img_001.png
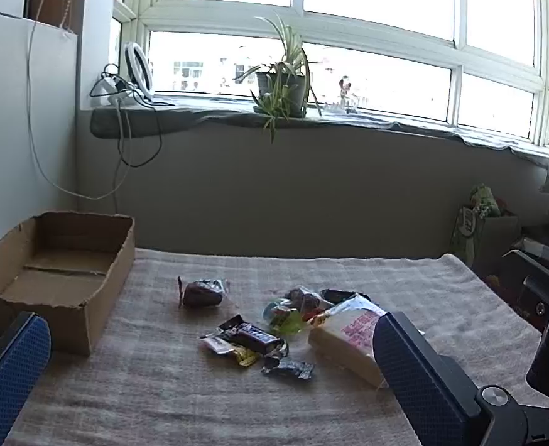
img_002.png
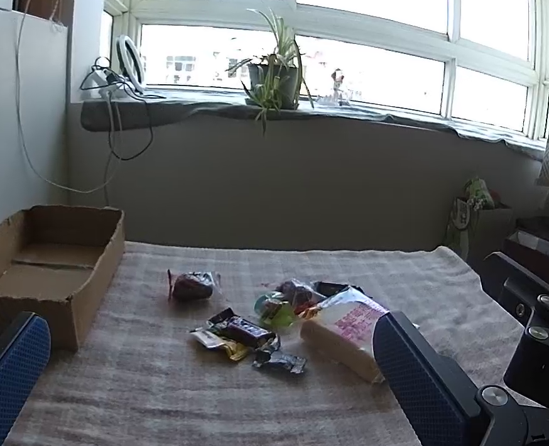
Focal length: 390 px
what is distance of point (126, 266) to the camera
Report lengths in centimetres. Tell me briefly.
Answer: Point (126, 266) sits 50.7 cm from the camera.
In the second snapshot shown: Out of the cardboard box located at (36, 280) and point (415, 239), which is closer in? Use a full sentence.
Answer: In the comparison between the cardboard box located at (36, 280) and point (415, 239), the closer to the camera is the cardboard box located at (36, 280).
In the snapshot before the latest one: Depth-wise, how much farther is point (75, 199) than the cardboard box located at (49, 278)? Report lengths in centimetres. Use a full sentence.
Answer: Along the depth axis, point (75, 199) lies beyond the cardboard box located at (49, 278) by 45.6 cm.
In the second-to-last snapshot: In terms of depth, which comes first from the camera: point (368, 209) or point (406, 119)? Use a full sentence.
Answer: Of point (368, 209) and point (406, 119), the shallower in depth is point (368, 209).
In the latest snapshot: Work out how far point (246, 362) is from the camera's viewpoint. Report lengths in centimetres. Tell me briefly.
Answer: The picture puts point (246, 362) at a depth of 36.3 cm.
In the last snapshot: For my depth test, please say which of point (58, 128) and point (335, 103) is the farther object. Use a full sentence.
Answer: Comparing point (58, 128) with point (335, 103), the object at greater depth is point (335, 103).
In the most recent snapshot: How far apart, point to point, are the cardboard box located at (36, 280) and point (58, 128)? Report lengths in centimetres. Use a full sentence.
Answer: As the crow flies, the cardboard box located at (36, 280) to point (58, 128) is 52.5 cm.
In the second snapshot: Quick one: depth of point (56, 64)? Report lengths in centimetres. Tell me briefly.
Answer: The camera is separated from point (56, 64) by 73.6 cm.
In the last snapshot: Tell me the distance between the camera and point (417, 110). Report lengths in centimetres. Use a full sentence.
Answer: Seen from the camera, point (417, 110) lies at a depth of 181.0 cm.
